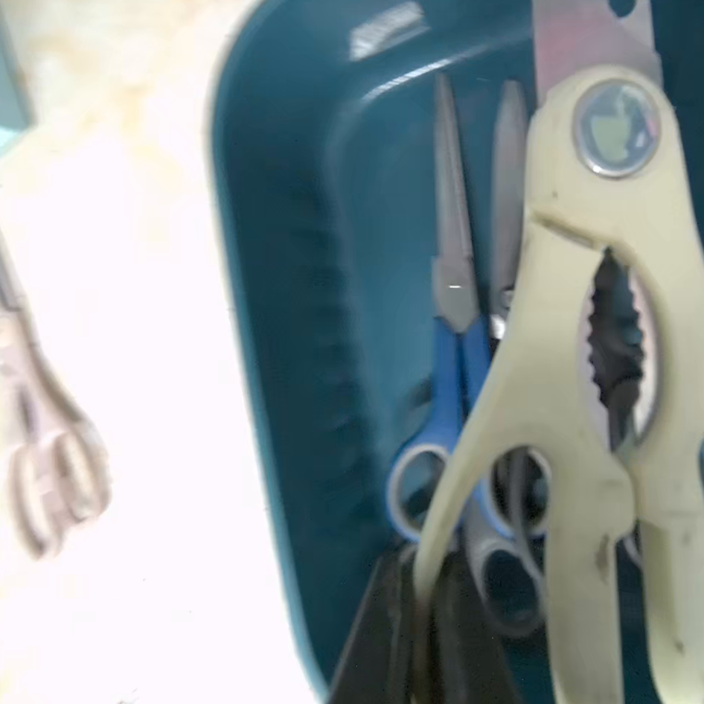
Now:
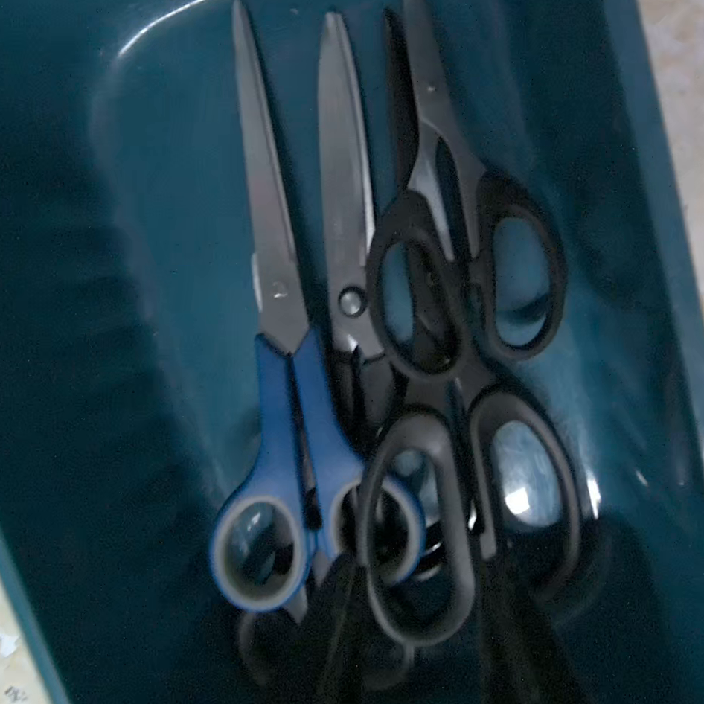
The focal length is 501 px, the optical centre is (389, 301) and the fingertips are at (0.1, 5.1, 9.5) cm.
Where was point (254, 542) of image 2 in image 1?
[419, 489]
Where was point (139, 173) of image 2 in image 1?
[354, 195]
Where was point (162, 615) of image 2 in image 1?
[344, 537]
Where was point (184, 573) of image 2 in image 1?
[359, 509]
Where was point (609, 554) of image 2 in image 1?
out of view
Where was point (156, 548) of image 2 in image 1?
[343, 479]
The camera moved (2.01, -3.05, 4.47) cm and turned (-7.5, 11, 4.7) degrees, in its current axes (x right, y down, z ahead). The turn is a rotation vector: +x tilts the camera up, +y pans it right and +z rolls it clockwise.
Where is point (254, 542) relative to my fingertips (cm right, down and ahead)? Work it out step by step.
Match in image 1: (419, 489)
Lens distortion: small
With the camera's turn undone = (419, 489) rotated by (7.5, -11, -4.7) degrees = (335, 419)
Shift in y = 419 - 542 = -123 px
Pixels from centre = 419 - 301 = 118 px
Depth = (focal length * move down - pixels from centre * move ahead) / shift = (501 * (-3.05) - 118 * 4.47) / (-123) = (-1528.05 - 527.46) / (-123) = -2055.51 / (-123) = 16.7 cm
Right of the camera ~ -4.5 cm
Down from the camera ~ 7.5 cm
Offset = (right, down, depth) - fingertips = (-4.5, 7.5, 16.7) - (0.1, 5.1, 9.5) = (-4.6, 2.4, 7.2) cm
Between the fingers? no
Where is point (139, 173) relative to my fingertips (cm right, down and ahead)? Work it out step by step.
Match in image 1: (354, 195)
Lens distortion: small
With the camera's turn undone = (354, 195) rotated by (7.5, -11, -4.7) degrees = (239, 127)
Shift in x = 239 - 139 = 100 px
Pixels from centre = 239 - 389 = -150 px
Depth = (focal length * move right - pixels from centre * move ahead) / shift = (501 * 2.01 - (-150) * 4.47) / 100 = (1007.01 - (-670.5)) / 100 = 1677.51 / 100 = 16.8 cm
Right of the camera ~ -8.4 cm
Down from the camera ~ -4.0 cm
Offset = (right, down, depth) - fingertips = (-8.4, -4.0, 16.8) - (0.1, 5.1, 9.5) = (-8.5, -9.1, 7.3) cm
Between the fingers? no
